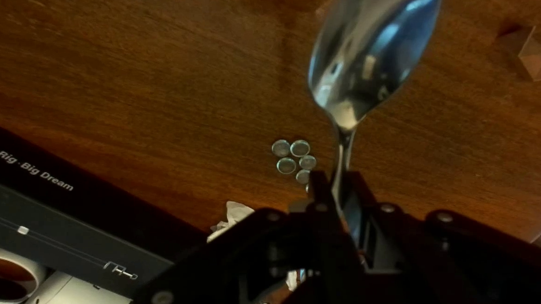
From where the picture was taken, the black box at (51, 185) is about 13 inches away.
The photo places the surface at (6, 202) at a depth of 12 inches.
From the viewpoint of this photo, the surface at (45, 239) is 13 inches away.
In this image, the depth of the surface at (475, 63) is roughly 13 inches.
